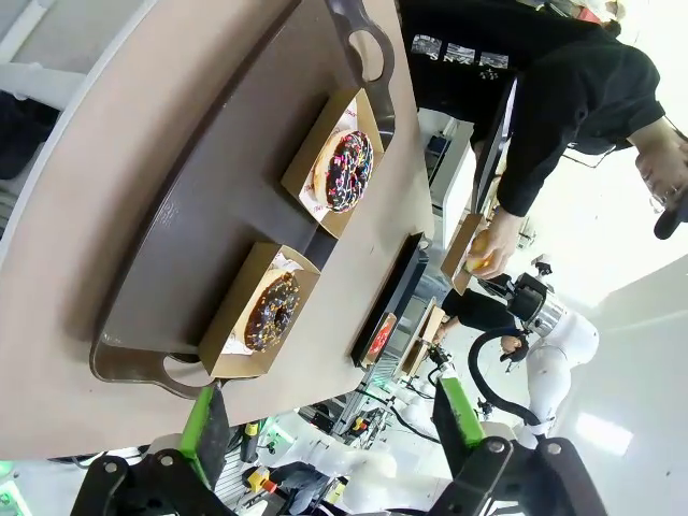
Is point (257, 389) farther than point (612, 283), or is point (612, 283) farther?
point (612, 283)

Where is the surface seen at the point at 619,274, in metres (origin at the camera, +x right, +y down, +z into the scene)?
(3.543, 0.151, 4.114)

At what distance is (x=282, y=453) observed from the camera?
1.07 metres

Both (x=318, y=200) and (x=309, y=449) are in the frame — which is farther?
(x=309, y=449)

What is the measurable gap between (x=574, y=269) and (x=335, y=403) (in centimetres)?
371.9

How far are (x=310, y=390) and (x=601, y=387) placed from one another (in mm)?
4000

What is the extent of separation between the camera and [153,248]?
0.26 metres

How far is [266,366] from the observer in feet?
1.50

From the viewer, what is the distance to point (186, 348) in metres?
0.35

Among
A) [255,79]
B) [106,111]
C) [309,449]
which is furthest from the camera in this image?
[309,449]

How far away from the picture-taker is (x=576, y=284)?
445.3 cm

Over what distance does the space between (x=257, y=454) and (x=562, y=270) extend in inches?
188.33

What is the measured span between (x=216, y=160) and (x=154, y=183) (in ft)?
0.19

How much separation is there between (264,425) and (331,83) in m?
0.96

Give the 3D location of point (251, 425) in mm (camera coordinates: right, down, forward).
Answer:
(-230, 405, 897)

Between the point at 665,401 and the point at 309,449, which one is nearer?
the point at 309,449

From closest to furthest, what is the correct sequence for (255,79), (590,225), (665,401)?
(255,79) < (665,401) < (590,225)

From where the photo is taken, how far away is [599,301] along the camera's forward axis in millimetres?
4211

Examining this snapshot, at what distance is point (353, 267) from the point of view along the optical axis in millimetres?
675

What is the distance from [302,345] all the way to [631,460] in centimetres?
335.5

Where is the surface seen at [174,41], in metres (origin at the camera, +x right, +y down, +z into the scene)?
(-0.107, -0.141, 0.203)

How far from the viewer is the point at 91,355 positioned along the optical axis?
0.22 metres

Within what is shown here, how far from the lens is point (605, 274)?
13.978 ft
